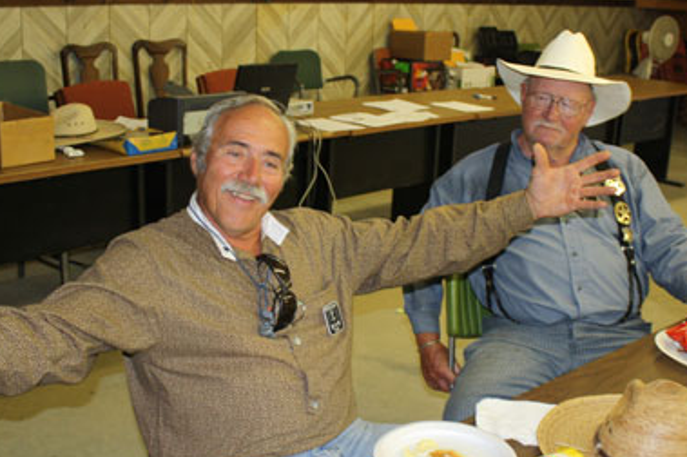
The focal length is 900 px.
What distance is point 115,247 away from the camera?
1820mm

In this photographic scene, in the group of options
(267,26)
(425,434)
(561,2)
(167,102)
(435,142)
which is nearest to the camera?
(425,434)

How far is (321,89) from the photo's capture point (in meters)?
7.82

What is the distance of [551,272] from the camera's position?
2.53 m

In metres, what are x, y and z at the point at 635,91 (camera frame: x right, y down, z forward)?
(2.23, -1.04, 6.93)

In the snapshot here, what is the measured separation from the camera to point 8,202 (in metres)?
3.70

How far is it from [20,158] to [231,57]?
3780mm

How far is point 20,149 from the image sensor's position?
3.59 metres

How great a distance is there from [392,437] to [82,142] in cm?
273

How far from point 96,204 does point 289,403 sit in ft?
8.06

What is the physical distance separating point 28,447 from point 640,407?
2.29 m

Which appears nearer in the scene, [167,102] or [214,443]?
[214,443]

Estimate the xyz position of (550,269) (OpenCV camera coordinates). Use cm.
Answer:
(58, 11, 253)

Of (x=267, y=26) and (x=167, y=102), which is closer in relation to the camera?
(x=167, y=102)

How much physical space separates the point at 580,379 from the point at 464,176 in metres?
0.92

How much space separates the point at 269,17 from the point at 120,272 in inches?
232

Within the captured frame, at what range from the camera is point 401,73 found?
7.70 metres

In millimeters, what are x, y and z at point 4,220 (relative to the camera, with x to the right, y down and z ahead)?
(-1405, -34, 3709)

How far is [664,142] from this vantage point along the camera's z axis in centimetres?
752

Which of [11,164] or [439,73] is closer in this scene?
[11,164]

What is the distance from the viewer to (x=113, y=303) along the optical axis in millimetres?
1700

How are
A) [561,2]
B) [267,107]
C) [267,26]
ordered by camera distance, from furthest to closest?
[561,2], [267,26], [267,107]

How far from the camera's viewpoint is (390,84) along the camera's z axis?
7.79 meters
